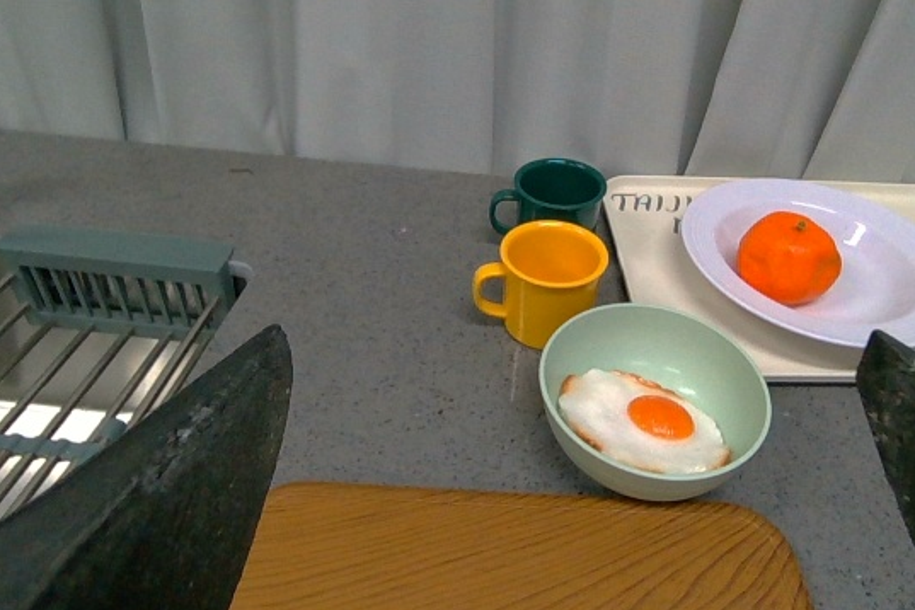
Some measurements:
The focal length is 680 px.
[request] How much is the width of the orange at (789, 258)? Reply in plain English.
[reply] That'd be about 7.6 centimeters.
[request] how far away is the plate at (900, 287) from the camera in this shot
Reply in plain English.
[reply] It's roughly 57.5 centimeters from the lens.
